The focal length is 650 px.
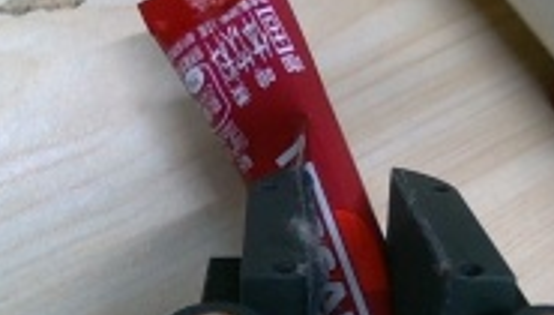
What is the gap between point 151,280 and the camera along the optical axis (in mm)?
119

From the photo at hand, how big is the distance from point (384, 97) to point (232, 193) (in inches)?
1.68

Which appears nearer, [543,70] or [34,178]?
[34,178]

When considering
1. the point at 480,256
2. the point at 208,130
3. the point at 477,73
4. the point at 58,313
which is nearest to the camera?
the point at 480,256

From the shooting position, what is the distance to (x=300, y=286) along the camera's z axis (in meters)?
0.074

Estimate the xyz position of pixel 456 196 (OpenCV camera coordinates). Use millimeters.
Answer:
(26, 6, 92)

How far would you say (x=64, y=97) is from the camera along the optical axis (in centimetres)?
13.1

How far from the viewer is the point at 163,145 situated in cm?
13.1

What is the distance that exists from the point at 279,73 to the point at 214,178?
36 mm

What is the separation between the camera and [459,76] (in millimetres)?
153

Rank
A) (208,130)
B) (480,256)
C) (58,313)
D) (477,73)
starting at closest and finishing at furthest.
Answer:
(480,256) → (58,313) → (208,130) → (477,73)

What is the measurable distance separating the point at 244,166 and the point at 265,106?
13 millimetres

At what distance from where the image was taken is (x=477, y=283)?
73 mm

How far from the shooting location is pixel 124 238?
12.1 centimetres

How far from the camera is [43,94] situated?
131mm

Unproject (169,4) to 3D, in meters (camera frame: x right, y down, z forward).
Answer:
(-0.017, -0.024, 0.104)

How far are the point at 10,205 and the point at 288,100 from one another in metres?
0.057

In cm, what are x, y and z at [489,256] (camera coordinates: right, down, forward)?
(2.6, 1.2, 7.7)

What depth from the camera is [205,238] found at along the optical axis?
12.4 cm

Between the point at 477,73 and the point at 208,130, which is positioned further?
the point at 477,73

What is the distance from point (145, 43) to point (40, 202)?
41 mm

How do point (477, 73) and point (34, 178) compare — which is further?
point (477, 73)
